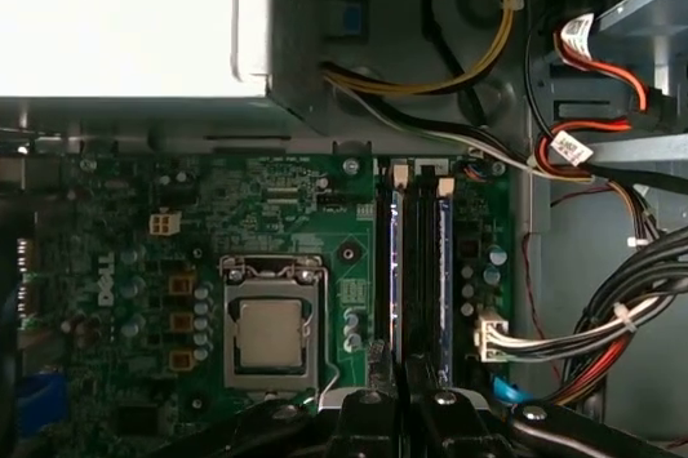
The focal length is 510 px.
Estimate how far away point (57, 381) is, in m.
0.248
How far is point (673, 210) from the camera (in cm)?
20.4
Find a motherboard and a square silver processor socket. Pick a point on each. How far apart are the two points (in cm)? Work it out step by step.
Motherboard: pixel (208, 285), depth ≈ 25.2 cm
Square silver processor socket: pixel (269, 339), depth ≈ 24.7 cm
Gap across the image ≈ 4.0 cm
Depth gap = 25.2 − 24.7 = 0.5 cm
Straight-line distance = √(gap across the image² + depth gap²) = √(4.0² + 0.5²) = 4.0 cm
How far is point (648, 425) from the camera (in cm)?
27.1
